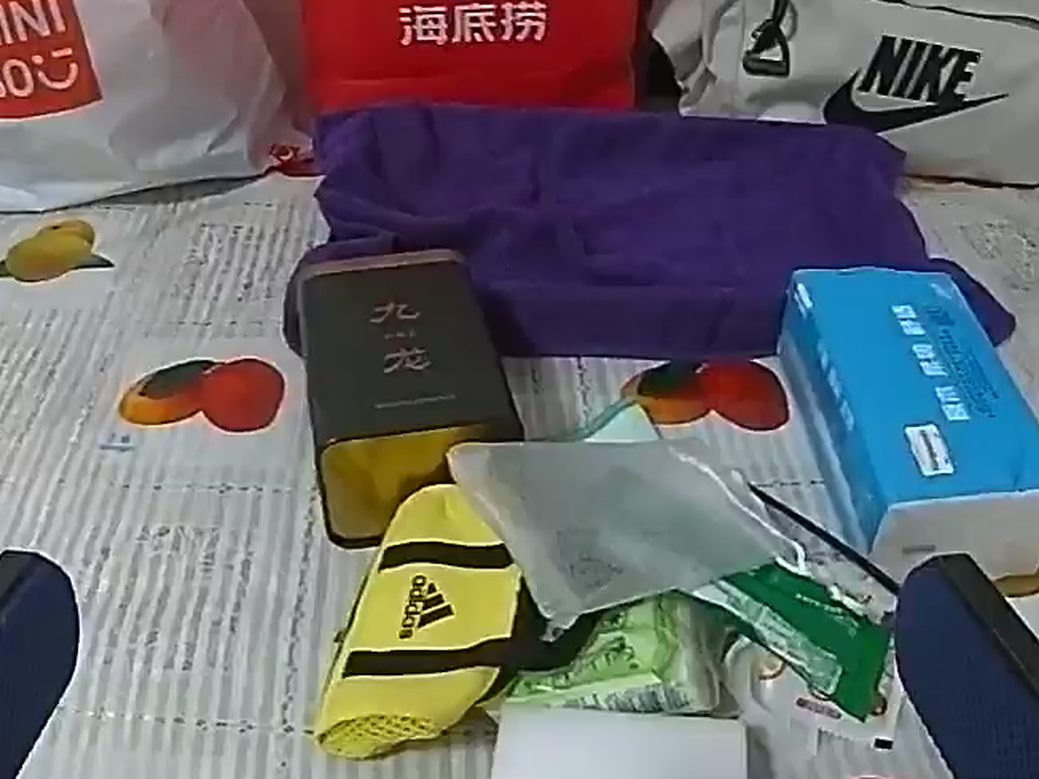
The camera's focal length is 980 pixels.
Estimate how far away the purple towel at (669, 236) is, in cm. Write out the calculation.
Actual size ≈ 34.0 cm
Edge pixels: (328, 223), (922, 246)
Size in the image = sqrt((922 - 328)^2 + (246 - 223)^2) = 594 px
Depth = focal length * actual size / size in the image = 980 * 34.0 / 594 = 56.1 cm
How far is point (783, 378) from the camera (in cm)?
48.2
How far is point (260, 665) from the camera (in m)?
0.339
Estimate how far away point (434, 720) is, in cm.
28.7
